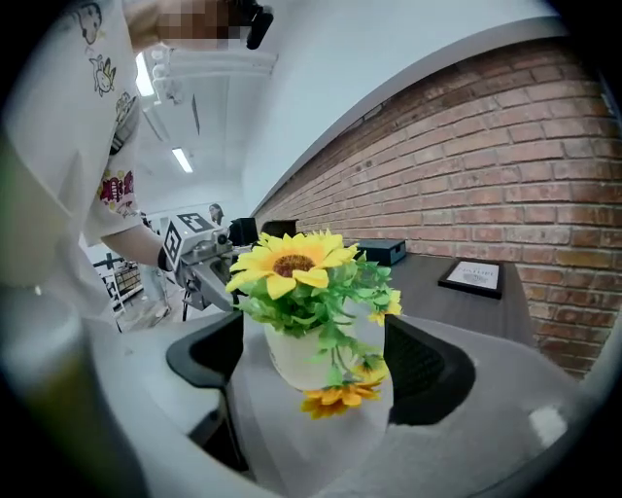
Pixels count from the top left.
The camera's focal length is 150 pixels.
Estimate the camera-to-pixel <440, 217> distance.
42.9 centimetres
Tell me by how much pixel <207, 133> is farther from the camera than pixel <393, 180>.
151.8 centimetres
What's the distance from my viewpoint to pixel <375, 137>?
56.7 centimetres
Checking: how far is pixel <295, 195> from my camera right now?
141.7 centimetres
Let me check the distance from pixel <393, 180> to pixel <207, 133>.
337.7 centimetres
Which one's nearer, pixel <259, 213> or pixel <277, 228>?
Pixel <277, 228>
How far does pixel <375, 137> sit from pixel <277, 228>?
87.2 centimetres
